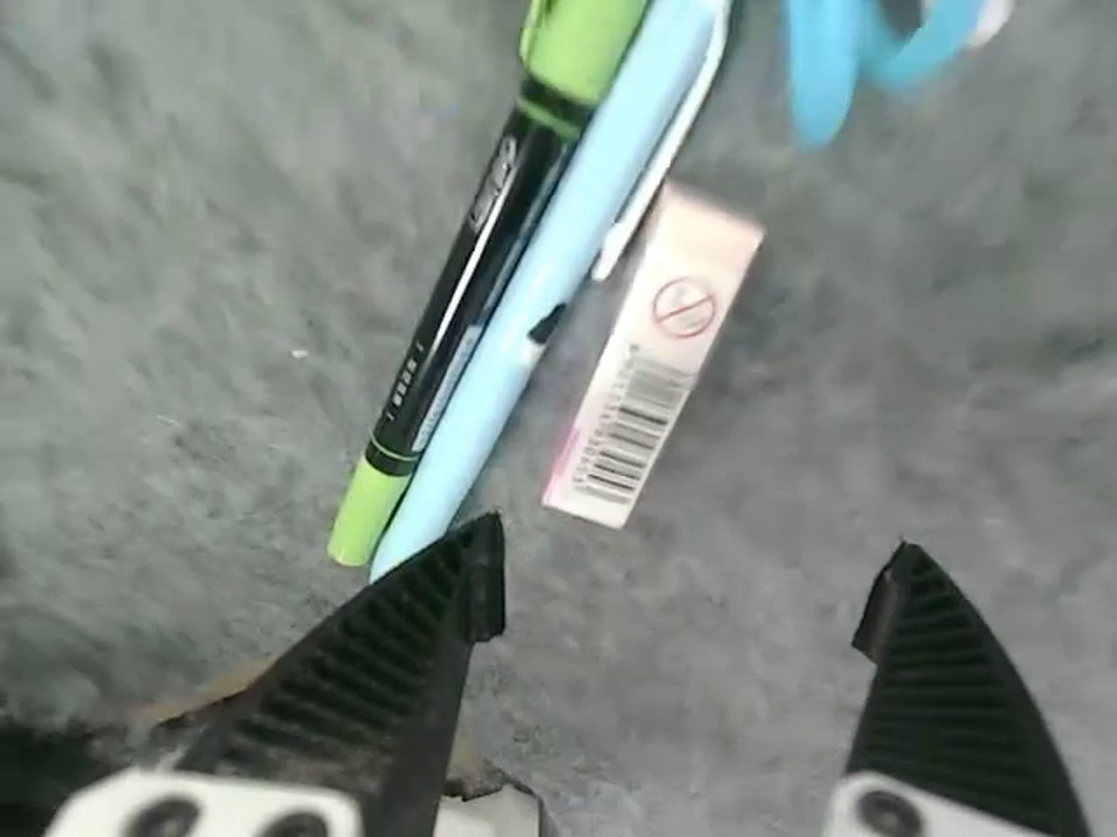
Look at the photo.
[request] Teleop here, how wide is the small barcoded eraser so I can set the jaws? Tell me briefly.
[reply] Something like 16 mm.
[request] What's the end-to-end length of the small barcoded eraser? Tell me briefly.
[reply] Best guess, 58 mm.
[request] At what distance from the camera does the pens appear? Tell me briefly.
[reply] Close to 129 mm.
